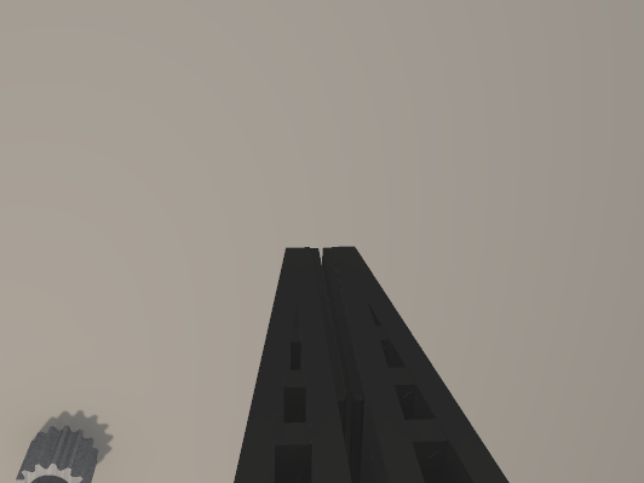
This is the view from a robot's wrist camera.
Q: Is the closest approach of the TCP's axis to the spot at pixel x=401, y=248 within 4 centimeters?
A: No
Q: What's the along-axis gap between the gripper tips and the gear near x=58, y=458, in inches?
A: The gear near x=58, y=458: 4.6 inches.
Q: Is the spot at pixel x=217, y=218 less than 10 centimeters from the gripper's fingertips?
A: No
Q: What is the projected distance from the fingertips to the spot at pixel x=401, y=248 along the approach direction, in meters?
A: 0.138 meters from the fingertips.
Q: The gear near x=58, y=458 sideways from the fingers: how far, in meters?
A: From here, 0.094 meters to the left.
